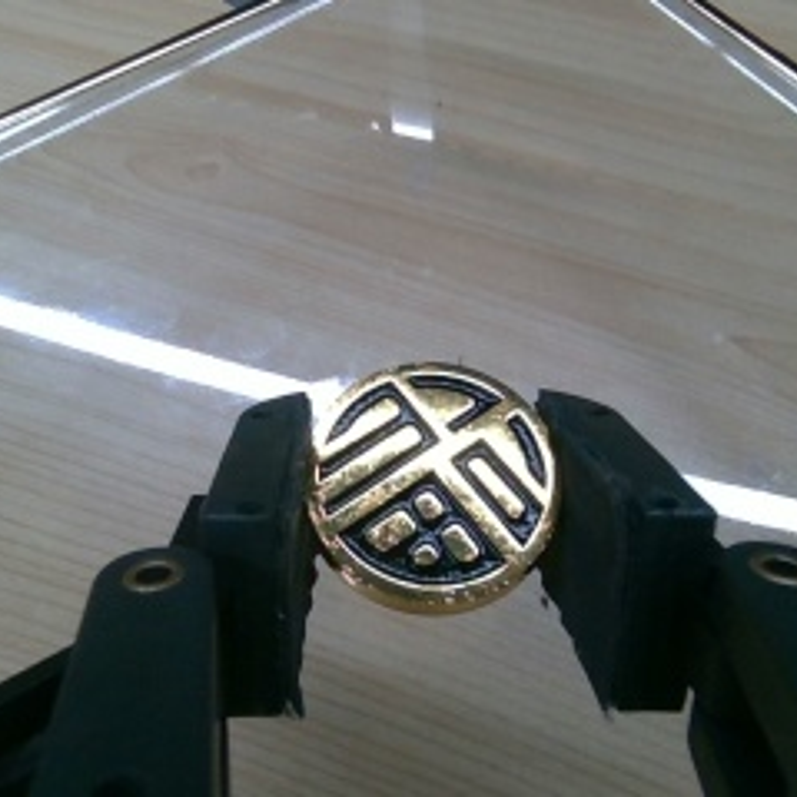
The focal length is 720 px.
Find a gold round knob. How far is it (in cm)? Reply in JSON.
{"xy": [433, 496], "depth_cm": 8.9}
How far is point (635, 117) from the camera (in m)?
0.227
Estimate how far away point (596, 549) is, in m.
0.080
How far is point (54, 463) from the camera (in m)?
0.173
